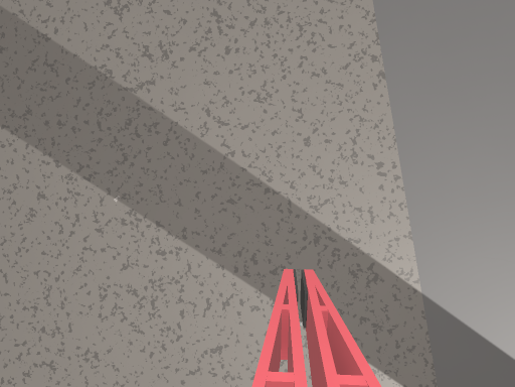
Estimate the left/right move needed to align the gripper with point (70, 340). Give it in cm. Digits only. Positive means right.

-15.3

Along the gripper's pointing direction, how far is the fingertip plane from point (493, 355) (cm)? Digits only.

6.7

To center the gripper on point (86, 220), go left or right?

left

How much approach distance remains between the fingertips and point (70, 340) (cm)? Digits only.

7.1

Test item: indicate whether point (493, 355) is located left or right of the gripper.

right

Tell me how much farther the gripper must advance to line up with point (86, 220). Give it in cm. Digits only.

9.5

